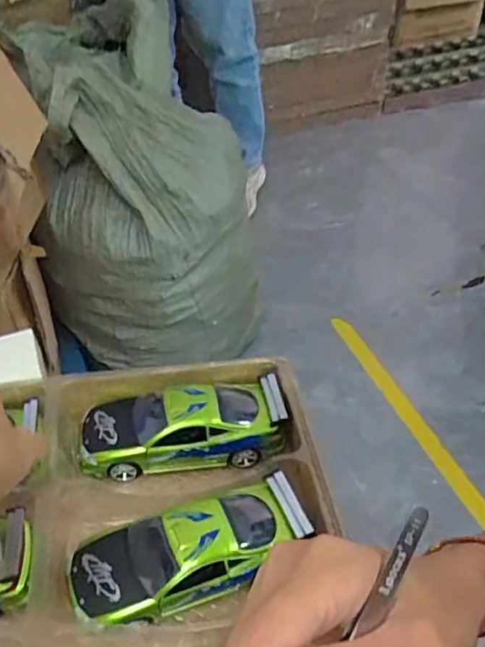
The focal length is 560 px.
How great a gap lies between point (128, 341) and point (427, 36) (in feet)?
6.188

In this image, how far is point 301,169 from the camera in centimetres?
218.3

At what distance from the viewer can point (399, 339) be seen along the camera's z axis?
1.488m

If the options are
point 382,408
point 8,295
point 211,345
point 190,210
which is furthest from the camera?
point 382,408

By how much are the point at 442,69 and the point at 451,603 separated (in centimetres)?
255.0

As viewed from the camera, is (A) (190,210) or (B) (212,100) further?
(B) (212,100)

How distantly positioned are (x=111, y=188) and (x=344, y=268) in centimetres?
89.8

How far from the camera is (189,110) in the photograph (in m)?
1.091

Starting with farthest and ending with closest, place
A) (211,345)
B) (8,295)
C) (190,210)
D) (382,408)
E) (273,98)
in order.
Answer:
1. (273,98)
2. (382,408)
3. (211,345)
4. (190,210)
5. (8,295)

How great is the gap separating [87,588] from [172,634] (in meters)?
0.053

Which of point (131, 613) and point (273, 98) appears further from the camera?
point (273, 98)

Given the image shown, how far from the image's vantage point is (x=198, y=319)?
1156mm

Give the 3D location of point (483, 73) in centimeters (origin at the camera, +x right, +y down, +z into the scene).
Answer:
(86.4, -87.8, 235.8)

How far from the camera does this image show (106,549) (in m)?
0.280

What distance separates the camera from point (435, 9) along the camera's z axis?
7.792ft

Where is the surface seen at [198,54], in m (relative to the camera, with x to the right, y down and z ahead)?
(-0.134, -0.736, 1.750)

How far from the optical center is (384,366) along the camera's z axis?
4.697 ft

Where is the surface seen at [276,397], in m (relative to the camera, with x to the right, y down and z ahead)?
(0.021, 0.048, 0.357)

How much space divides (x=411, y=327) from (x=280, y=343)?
346 millimetres

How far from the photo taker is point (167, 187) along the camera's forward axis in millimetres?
1006

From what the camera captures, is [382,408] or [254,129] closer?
[382,408]

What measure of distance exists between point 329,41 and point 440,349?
117.4 centimetres

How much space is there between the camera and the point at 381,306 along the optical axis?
160.0 centimetres
